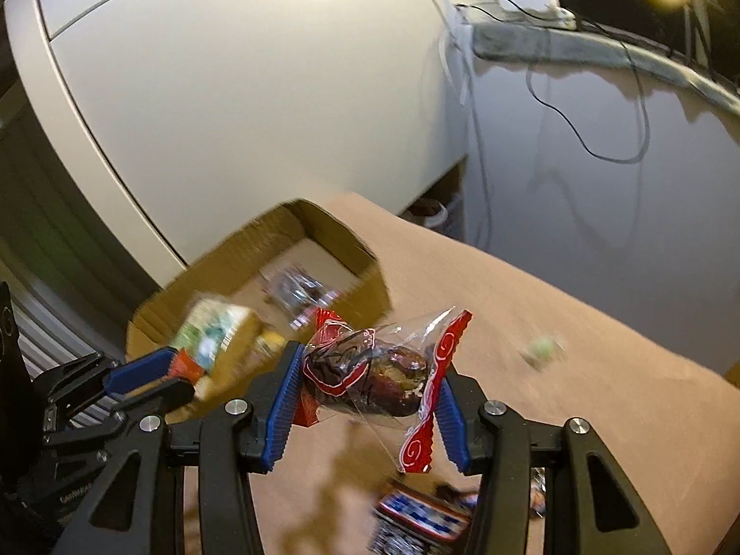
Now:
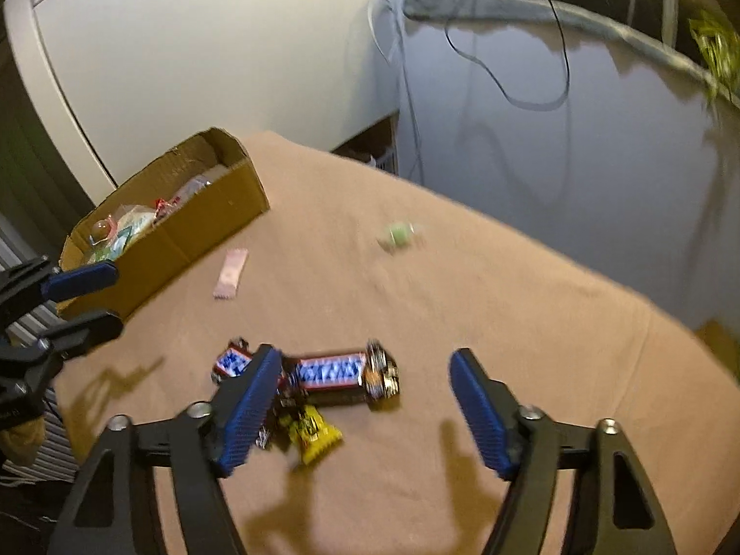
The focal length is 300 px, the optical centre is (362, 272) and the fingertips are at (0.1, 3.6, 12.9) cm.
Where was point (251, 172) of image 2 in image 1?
[380, 277]
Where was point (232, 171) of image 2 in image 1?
[364, 282]
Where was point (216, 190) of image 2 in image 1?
[346, 305]
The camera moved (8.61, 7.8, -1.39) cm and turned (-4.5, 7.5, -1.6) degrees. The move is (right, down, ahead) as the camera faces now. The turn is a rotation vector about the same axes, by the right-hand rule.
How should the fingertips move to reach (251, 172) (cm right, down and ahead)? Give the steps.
Match in image 1: (380, 277)
Lens distortion: too large to triangulate
Depth ≈ 25.3 cm
Right of the camera ≈ -10.3 cm
Down from the camera ≈ -9.3 cm
Offset = (right, down, depth) - fingertips = (-10.3, -9.3, 25.3) - (0.1, 3.6, 12.9) = (-10.4, -12.9, 12.4) cm
Between the fingers? no
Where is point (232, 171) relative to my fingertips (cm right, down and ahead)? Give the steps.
Match in image 1: (364, 282)
Lens distortion: too large to triangulate
Depth ≈ 23.6 cm
Right of the camera ≈ -11.5 cm
Down from the camera ≈ -9.0 cm
Offset = (right, down, depth) - fingertips = (-11.5, -9.0, 23.6) - (0.1, 3.6, 12.9) = (-11.6, -12.6, 10.7) cm
Between the fingers? no
